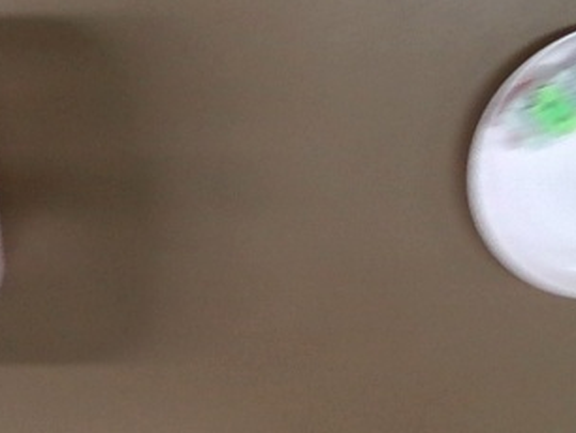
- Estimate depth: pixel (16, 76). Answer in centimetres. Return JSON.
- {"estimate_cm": 47.5}
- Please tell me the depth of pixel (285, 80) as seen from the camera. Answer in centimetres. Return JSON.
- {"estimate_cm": 48.3}
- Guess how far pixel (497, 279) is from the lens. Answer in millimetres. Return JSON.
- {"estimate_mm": 531}
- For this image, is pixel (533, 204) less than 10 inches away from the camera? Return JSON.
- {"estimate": false}
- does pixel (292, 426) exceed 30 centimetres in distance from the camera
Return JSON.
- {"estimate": true}
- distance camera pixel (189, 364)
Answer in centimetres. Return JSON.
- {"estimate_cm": 54.6}
